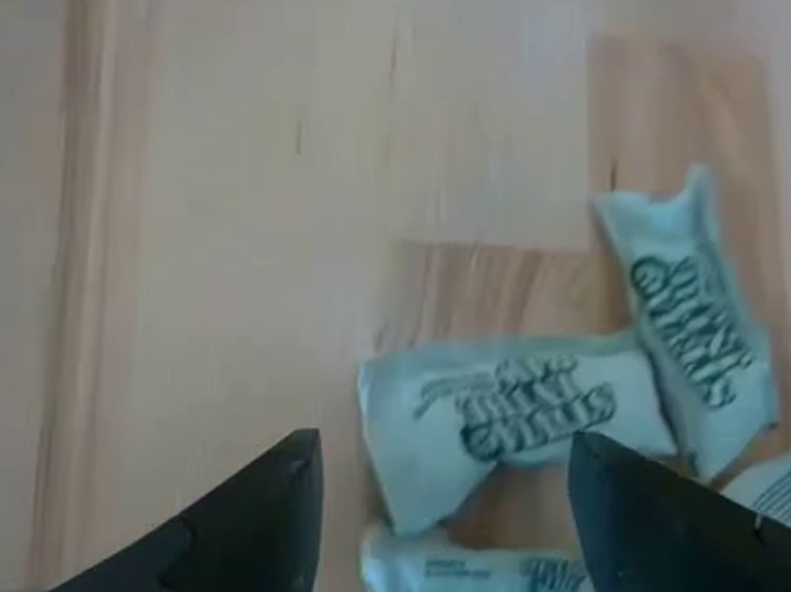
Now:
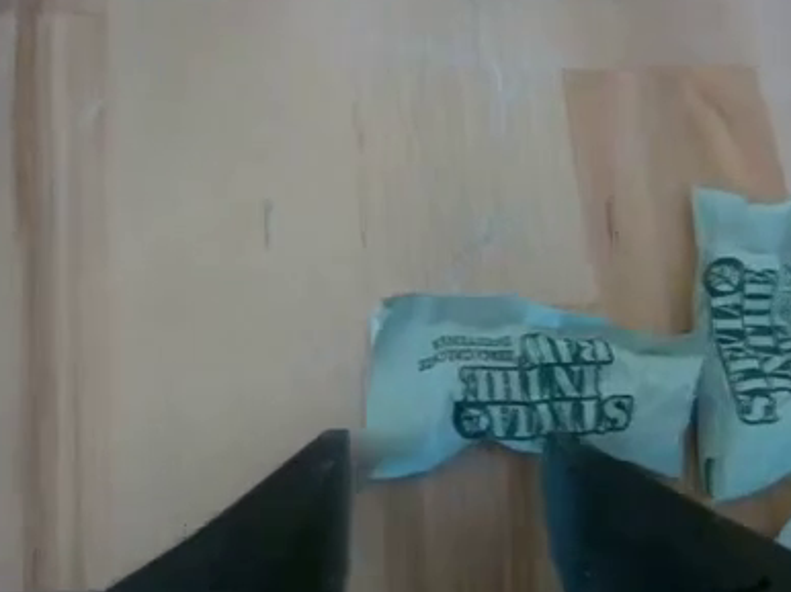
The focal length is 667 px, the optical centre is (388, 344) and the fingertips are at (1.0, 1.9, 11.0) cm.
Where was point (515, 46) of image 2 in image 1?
[550, 6]
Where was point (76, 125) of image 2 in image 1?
[126, 17]
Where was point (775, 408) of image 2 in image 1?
[730, 386]
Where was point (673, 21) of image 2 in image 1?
[699, 4]
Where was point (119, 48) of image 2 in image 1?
out of view
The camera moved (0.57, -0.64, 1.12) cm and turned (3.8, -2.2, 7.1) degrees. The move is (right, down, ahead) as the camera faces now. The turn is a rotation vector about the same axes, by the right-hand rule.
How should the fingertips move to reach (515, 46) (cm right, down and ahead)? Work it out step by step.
Same point in image 1: (550, 6)
Lens distortion: small
Without the rotation = (550, 6) rotated by (-3.8, 2.2, -7.1) degrees = (532, 39)
Disparity in x = 532 - 515 = 17 px
Pixels from centre = 532 - 388 = 144 px
Depth = (focal length × move right - pixels from centre × move ahead) / disparity = (667 × 0.57 - 144 × 1.12) / 17 = (380.19 - 161.28) / 17 = 218.91 / 17 = 12.9 cm
Right of the camera = (x - centre x) × depth / focal length = (515 - 388) × 12.9 / 667 = 2.5 cm
Down from the camera = (y - centre y) × depth / focal length = (46 - 344) × 12.9 / 667 = -5.8 cm
From the fingertips = (right, down, depth) - fingertips = (2.5, -5.8, 12.9) - (1.0, 1.9, 11.0) = (1.5, -7.7, 1.9) cm
Between the fingers? no
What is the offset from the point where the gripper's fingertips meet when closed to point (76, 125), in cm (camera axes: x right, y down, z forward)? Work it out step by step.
Same point in image 1: (126, 17)
Lens distortion: small
Without the rotation = (126, 17) rotated by (-3.8, 2.2, -7.1) degrees = (128, 106)
Disparity in x = 128 - 76 = 52 px
Pixels from centre = 128 - 388 = -260 px
Depth = (focal length × move right - pixels from centre × move ahead) / disparity = (667 × 0.57 - (-260) × 1.12) / 52 = (380.19 - (-291.2)) / 52 = 671.39 / 52 = 12.9 cm
Right of the camera = (x - centre x) × depth / focal length = (76 - 388) × 12.9 / 667 = -6.0 cm
Down from the camera = (y - centre y) × depth / focal length = (125 - 344) × 12.9 / 667 = -4.2 cm
From the fingertips = (right, down, depth) - fingertips = (-6.0, -4.2, 12.9) - (1.0, 1.9, 11.0) = (-7.0, -6.1, 1.9) cm
Between the fingers? no
